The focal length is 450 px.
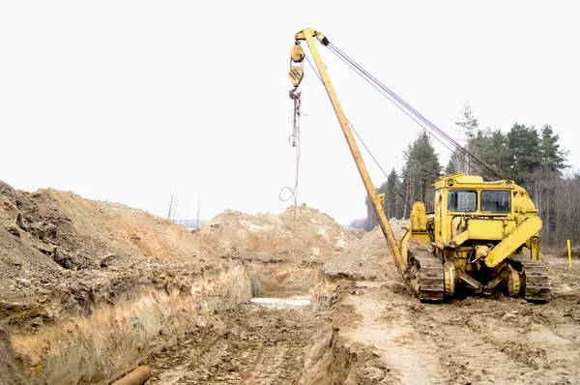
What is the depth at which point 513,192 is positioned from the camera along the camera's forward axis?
10867 millimetres

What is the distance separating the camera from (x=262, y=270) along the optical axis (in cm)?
3256

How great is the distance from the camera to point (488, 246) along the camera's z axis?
1070cm

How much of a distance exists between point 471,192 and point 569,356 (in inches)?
226

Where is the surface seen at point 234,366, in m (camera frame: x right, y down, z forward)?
(-1.30, 4.04, 10.41)

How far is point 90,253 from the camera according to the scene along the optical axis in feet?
42.4

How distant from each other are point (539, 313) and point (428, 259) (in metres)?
2.88

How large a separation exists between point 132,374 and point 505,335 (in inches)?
273

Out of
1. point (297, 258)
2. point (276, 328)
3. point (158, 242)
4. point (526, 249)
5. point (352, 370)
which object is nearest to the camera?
point (352, 370)

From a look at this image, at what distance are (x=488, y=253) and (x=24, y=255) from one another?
10095 millimetres

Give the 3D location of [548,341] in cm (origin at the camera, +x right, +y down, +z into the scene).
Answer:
(379, 219, 655)

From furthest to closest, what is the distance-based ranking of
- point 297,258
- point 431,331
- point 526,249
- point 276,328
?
point 297,258 > point 276,328 > point 526,249 > point 431,331

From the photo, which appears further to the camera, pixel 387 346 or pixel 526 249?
pixel 526 249

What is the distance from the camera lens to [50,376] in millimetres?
6793

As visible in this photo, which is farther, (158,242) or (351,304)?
(158,242)

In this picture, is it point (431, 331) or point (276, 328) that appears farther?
point (276, 328)

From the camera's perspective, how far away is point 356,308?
9.87 metres

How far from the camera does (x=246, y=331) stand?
14711mm

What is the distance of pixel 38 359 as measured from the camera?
6582 mm

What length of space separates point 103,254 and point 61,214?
8.09ft

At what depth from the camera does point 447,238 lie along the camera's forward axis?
1114cm

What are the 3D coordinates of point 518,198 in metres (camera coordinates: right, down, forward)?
(5.89, 0.16, 11.50)

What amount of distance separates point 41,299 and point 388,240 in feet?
31.5
